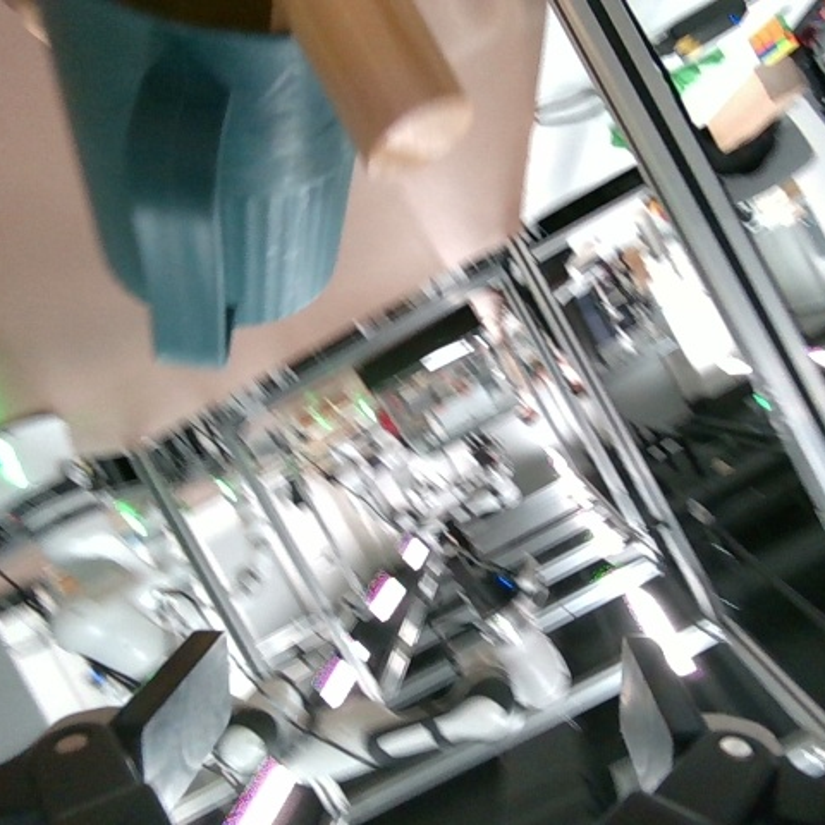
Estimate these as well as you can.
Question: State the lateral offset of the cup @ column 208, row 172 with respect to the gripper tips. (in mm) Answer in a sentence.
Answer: Measured sideways from the fingers, the position of the cup @ column 208, row 172 is 47 millimeters to the left.

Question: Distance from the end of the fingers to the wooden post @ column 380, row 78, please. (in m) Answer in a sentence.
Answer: From the fingertips, the distance to the wooden post @ column 380, row 78 comes to 0.132 meters.

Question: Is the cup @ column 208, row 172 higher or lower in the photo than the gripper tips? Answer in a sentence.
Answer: In the photo, the cup @ column 208, row 172 appears higher than the gripper tips.

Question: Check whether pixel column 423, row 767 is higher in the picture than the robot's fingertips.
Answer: No.

